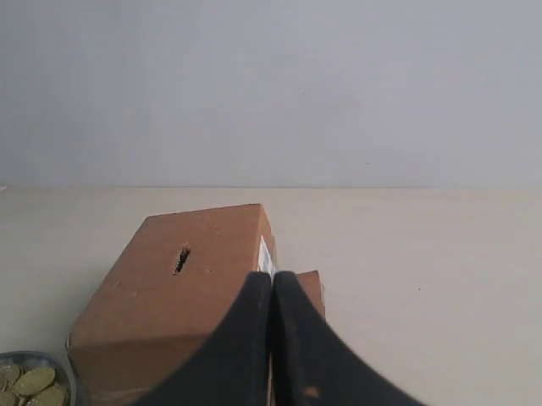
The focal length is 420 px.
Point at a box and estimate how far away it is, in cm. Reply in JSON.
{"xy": [175, 279], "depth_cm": 33.9}
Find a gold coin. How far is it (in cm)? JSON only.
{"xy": [12, 371], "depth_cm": 39.3}
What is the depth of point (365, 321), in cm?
41.8
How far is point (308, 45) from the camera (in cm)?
59.9
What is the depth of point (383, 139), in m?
0.64
